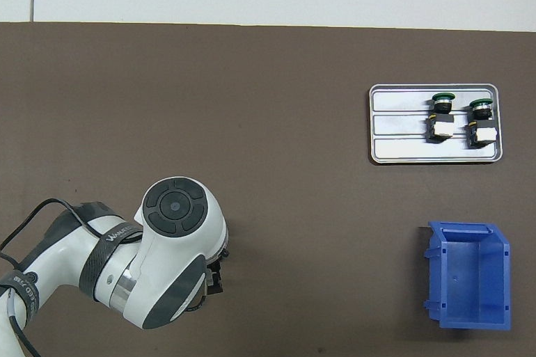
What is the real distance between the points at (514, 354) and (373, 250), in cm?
30.5
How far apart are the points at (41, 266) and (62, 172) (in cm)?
40.7
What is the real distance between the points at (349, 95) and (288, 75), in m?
0.119
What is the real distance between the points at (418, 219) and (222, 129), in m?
0.390
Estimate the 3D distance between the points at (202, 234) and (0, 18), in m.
0.685
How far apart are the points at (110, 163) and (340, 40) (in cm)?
48.2
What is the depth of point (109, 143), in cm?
87.2
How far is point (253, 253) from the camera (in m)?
0.852
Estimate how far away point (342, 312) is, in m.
0.843
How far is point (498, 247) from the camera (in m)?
0.796
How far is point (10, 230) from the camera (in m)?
0.844
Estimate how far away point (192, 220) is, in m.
0.498
